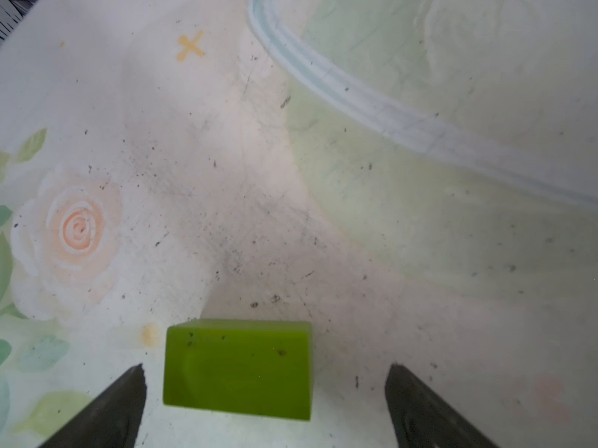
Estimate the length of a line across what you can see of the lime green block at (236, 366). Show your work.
Actual size ≈ 6.0 cm
Opposite edges: (165, 362), (312, 371)
Size in pixels = √((312 − 165)² + (371 − 362)²) = 147 px
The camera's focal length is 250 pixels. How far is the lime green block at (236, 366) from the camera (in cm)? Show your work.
Distance from the camera = focal length × actual size / size in pixels = 250 × 6.0 / 147 = 10.2 cm
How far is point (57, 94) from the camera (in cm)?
18.6
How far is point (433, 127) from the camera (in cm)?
12.4
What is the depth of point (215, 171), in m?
0.15
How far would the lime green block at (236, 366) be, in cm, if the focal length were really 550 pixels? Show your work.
Distance from the camera = focal length × actual size / size in pixels = 550 × 6.0 / 147 = 22.4 cm
